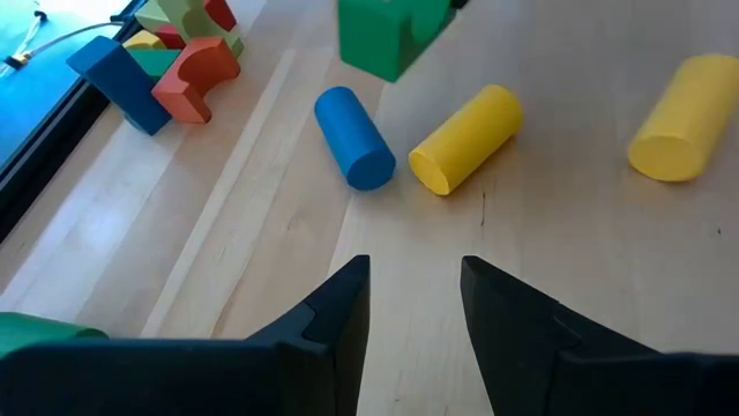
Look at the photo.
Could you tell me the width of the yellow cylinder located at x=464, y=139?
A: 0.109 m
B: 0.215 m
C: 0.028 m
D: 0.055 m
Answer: C: 0.028 m
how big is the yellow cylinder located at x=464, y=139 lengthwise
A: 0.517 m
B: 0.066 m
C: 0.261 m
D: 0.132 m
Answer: B: 0.066 m
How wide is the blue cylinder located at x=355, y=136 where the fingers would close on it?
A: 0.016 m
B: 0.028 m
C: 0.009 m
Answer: B: 0.028 m
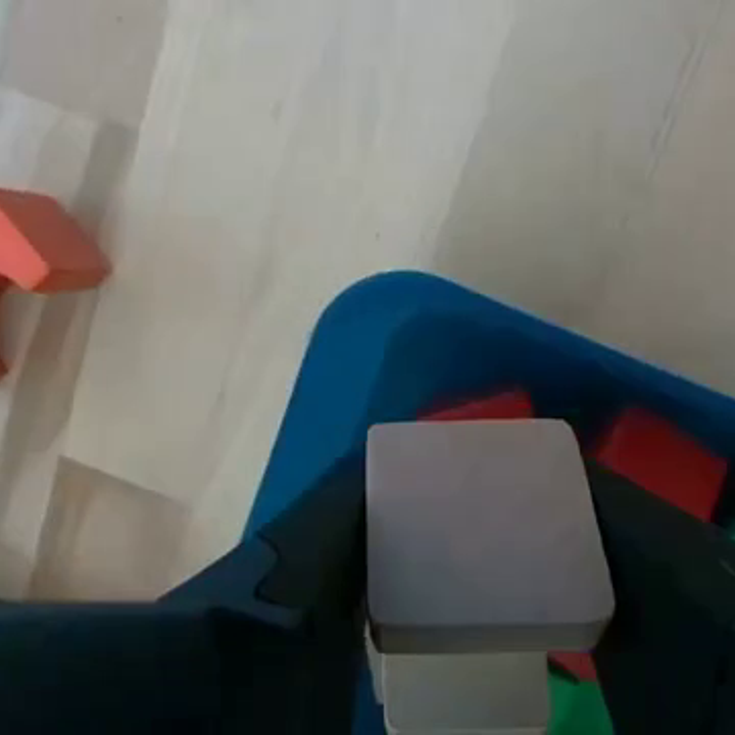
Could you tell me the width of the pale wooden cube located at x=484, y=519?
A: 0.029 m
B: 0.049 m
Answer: A: 0.029 m
